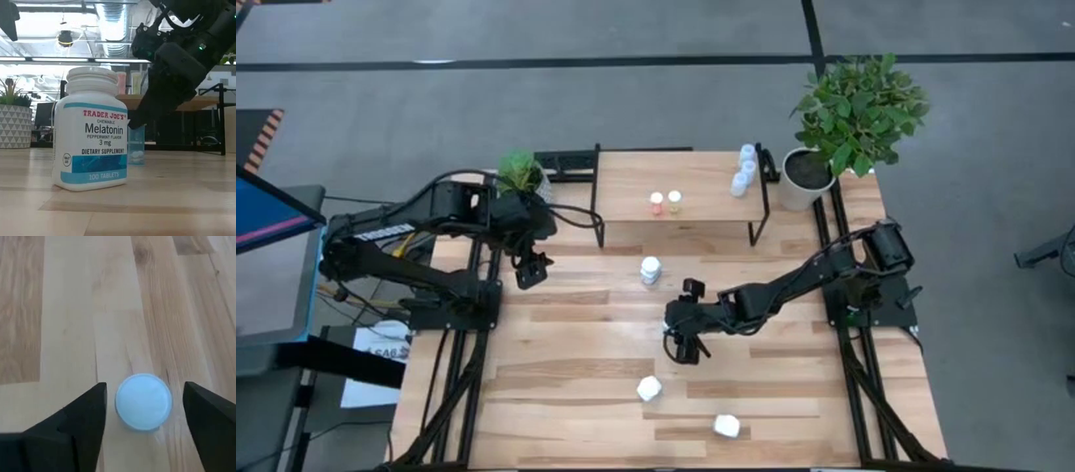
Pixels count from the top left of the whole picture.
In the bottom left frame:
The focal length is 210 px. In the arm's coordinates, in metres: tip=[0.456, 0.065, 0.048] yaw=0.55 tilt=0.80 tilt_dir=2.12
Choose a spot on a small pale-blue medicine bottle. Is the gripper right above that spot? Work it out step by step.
Small pale-blue medicine bottle: pixel (143, 402)
Where the gripper would land: (149, 393)
Error right in the picture ~ -0.003 m
Error up in the picture ~ -0.007 m
Picture right, in the arm's axes = (cos(yaw), sin(yaw)) = (cos(0.55), sin(0.55)) = (0.853, 0.523)
Picture up, in the arm's axes = (-sin(yaw), cos(yaw)) = (-0.523, 0.853)
Move = error right * picture right + error up * picture up = -0.003 * (0.853, 0.523) + (-0.007) * (-0.523, 0.853) = (0.001, -0.008) m
Goal = tip + move = (0.456, 0.065) + (0.001, -0.008) = (0.457, 0.057) m
Length of the move = sqrt(0.001**2 + (-0.008)**2) = 0.008 m
Lined up (within 0.02 m)? 0.008 < 0.02, so yes
